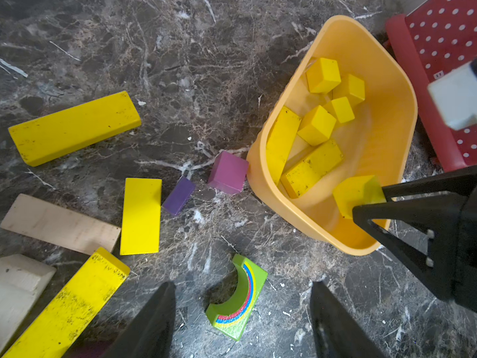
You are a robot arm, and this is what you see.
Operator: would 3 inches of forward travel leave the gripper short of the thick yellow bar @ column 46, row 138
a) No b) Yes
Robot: b
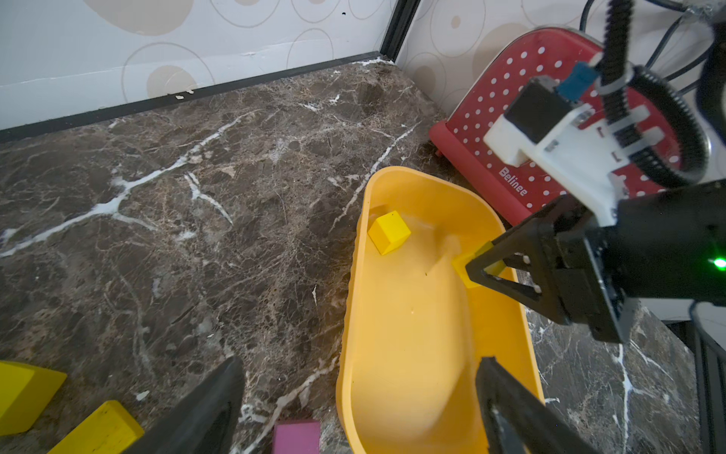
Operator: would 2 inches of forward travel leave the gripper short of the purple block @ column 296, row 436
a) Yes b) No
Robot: b
